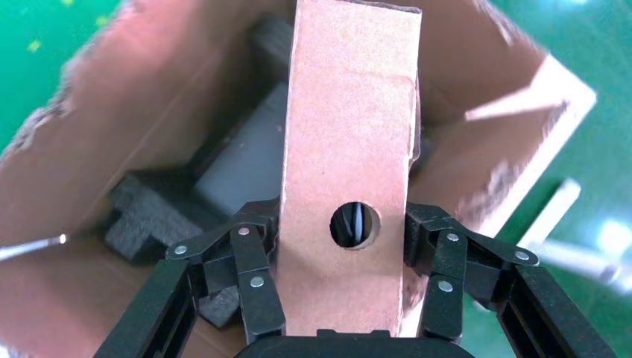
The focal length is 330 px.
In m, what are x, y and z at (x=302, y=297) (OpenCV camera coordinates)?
(-0.006, 0.046, 0.130)

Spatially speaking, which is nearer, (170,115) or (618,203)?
(170,115)

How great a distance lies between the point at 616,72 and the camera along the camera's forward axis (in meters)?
0.49

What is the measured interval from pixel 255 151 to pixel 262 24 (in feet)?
0.59

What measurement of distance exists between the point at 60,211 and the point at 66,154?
0.08 meters

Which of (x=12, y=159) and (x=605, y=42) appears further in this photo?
(x=605, y=42)

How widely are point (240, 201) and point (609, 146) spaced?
1.891 ft

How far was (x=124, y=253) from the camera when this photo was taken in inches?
15.10

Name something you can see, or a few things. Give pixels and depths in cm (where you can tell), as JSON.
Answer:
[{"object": "box", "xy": [350, 118]}, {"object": "carton", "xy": [112, 127], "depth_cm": 28.9}]

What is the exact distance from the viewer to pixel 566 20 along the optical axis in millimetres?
480

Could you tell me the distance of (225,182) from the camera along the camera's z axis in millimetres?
491

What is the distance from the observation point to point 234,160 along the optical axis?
19.29 inches

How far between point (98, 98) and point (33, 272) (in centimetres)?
17.3

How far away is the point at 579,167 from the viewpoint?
0.50 metres

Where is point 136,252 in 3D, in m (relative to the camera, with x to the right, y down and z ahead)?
(-0.216, 0.083, 0.384)

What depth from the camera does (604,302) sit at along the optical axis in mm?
520

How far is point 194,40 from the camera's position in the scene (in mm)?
303

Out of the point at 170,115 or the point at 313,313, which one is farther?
the point at 170,115
